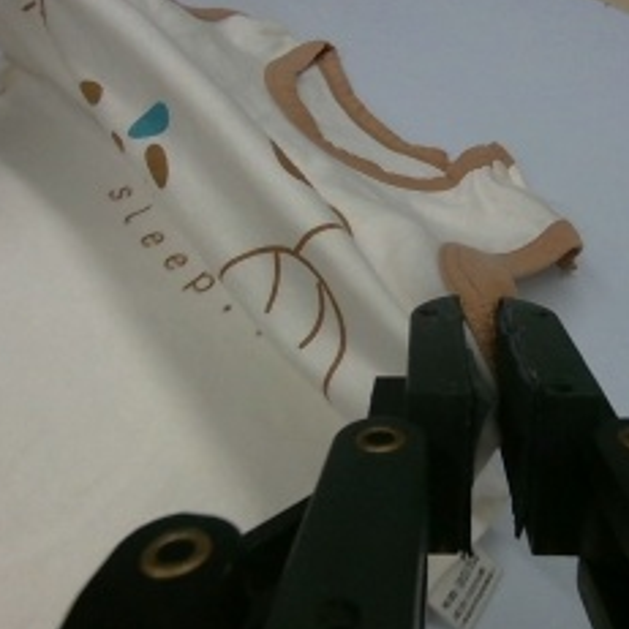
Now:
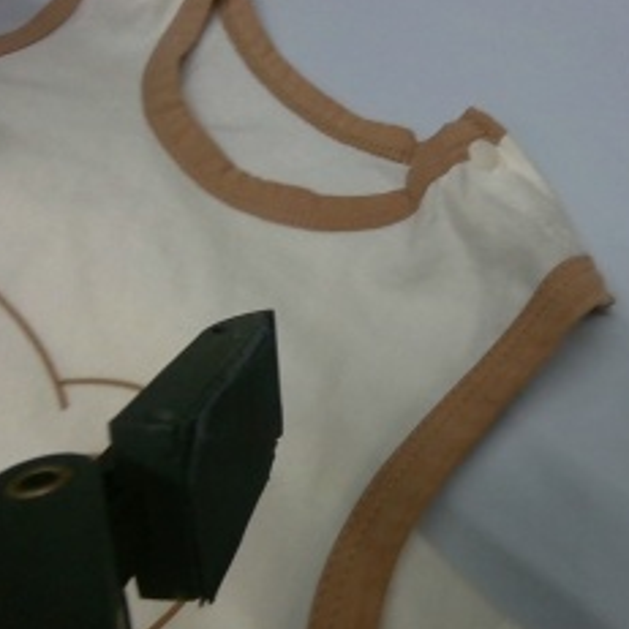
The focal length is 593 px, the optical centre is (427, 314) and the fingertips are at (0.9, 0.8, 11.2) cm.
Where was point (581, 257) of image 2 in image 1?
[562, 220]
